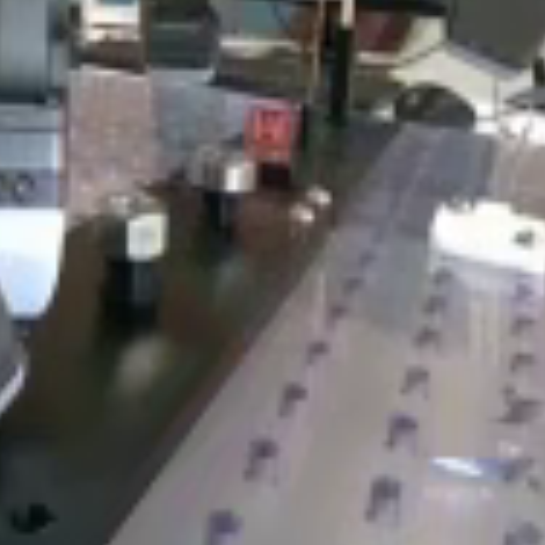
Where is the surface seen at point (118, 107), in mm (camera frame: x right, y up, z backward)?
(-90, 73, -459)

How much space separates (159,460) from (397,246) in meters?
0.158

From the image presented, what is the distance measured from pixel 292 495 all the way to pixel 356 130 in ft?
0.955

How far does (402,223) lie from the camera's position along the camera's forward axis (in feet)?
1.027

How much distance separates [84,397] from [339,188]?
0.176m

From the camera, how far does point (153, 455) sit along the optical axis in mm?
145

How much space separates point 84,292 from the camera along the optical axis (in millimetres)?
201

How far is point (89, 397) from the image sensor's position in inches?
6.20

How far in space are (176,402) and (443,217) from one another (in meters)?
0.165

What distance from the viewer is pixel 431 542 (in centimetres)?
14.6

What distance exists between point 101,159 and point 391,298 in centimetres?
16.2

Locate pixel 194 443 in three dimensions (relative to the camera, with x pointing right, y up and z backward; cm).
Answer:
(-1.6, -2.6, -16.2)

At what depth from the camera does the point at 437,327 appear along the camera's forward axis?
9.06 inches

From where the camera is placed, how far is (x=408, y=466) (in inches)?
6.52

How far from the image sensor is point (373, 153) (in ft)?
1.262

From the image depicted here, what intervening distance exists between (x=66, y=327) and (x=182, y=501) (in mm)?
54

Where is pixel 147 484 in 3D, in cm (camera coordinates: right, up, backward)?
(-2.3, -2.9, -14.5)

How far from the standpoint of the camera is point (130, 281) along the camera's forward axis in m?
0.197
